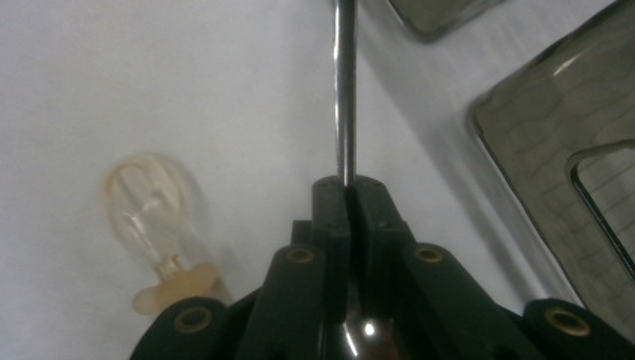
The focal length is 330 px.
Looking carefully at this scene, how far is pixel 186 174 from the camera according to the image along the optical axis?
0.126m

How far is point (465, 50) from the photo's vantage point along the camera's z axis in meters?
0.145

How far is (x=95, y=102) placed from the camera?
126mm

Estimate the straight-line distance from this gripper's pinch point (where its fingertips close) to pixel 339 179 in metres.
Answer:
0.007

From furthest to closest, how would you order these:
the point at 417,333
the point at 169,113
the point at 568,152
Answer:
the point at 169,113
the point at 568,152
the point at 417,333

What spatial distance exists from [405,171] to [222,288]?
3.38 inches

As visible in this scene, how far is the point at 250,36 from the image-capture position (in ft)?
0.447

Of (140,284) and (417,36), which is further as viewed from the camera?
(417,36)

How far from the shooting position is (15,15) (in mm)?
127

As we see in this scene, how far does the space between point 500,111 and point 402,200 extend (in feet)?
0.163

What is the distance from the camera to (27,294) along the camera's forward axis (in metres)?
0.115

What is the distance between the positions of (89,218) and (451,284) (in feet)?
0.412

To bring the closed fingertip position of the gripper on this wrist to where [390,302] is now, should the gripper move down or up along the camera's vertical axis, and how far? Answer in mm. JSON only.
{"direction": "down", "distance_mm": 22}

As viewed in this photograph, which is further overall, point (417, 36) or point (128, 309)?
point (417, 36)

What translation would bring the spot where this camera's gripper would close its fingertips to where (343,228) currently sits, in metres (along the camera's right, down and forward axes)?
(-0.003, 0.005, -0.036)

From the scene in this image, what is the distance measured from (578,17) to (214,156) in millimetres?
180

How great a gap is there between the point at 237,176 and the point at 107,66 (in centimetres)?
6.8

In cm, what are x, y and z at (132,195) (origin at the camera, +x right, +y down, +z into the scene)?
(-7.0, 0.6, 12.3)

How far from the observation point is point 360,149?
13.5 cm

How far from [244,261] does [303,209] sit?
0.030 meters

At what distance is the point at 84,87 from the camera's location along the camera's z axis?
0.126 m

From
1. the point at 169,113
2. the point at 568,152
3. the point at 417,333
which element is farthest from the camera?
the point at 169,113

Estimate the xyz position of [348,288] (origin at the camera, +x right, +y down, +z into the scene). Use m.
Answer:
(0.008, 0.027, 0.081)

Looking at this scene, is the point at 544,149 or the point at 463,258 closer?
the point at 544,149

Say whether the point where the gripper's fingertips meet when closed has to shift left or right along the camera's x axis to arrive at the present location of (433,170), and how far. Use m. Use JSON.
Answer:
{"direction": "right", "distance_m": 0.040}

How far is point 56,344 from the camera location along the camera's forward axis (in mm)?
114

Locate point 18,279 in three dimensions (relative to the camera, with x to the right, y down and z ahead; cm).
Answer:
(-10.6, 3.5, 11.6)
